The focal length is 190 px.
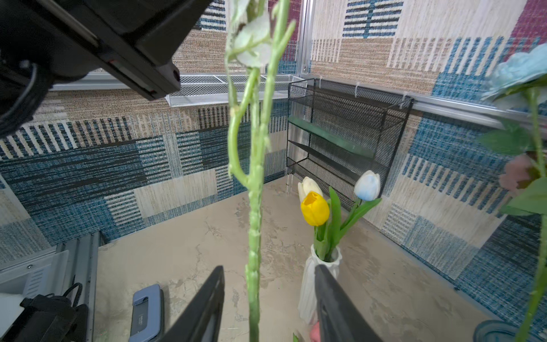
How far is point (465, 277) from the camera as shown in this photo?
490 mm

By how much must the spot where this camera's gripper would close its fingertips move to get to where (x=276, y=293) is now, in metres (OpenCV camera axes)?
(0.014, 0.221, 0.357)

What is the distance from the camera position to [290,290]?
459 mm

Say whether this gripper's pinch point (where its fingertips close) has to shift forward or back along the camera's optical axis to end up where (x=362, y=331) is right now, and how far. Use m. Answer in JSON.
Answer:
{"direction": "back", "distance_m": 0.036}

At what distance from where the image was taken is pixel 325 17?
62.8 centimetres

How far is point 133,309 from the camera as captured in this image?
41.2cm

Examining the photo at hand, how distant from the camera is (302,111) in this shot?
77.9 cm

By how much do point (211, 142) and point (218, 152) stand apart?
46mm

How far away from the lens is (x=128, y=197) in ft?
1.932

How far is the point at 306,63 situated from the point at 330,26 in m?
0.134

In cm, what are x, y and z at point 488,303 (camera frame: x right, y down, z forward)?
(52.6, 30.1, 46.3)

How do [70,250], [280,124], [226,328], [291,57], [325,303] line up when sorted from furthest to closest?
1. [280,124]
2. [291,57]
3. [70,250]
4. [226,328]
5. [325,303]

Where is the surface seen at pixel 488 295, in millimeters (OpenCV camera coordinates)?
(524, 284, 462)

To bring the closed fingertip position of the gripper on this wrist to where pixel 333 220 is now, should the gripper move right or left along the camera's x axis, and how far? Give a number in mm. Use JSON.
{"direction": "right", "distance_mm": 105}

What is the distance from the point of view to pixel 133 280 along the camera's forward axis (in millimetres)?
462

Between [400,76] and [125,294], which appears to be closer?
[125,294]

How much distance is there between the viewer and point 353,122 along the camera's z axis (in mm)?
644

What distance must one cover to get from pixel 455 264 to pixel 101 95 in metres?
0.974

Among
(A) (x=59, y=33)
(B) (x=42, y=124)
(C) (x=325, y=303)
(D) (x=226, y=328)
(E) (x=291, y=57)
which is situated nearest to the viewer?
(C) (x=325, y=303)

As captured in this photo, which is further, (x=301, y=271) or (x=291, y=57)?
(x=291, y=57)

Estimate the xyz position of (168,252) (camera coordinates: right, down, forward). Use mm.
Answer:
(-280, 215, 529)

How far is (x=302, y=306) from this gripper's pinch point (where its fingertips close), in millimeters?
374

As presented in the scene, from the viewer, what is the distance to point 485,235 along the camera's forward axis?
17.44 inches

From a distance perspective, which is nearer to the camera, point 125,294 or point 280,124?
point 125,294

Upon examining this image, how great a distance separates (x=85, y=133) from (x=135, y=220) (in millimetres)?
285

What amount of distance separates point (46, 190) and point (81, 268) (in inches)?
7.82

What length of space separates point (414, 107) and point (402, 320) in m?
0.453
